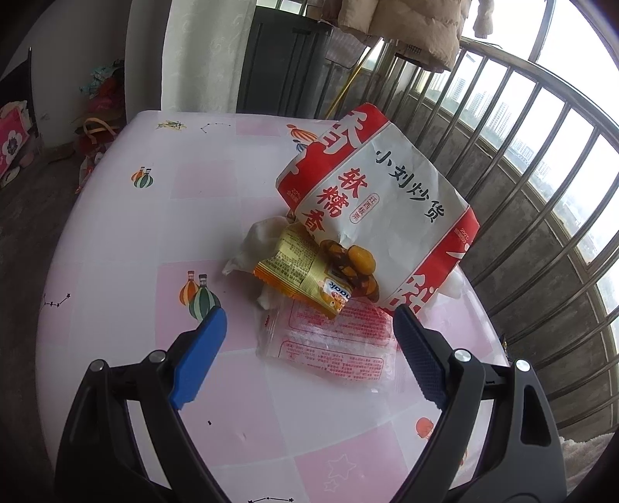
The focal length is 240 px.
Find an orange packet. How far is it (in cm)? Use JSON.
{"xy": [302, 271], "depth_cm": 18.4}
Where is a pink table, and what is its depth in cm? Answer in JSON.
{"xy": [154, 216], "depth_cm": 23.5}
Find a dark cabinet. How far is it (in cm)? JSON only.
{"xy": [286, 62], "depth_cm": 73.5}
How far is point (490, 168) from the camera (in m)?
0.688
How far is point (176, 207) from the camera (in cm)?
25.5
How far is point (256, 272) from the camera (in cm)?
18.0
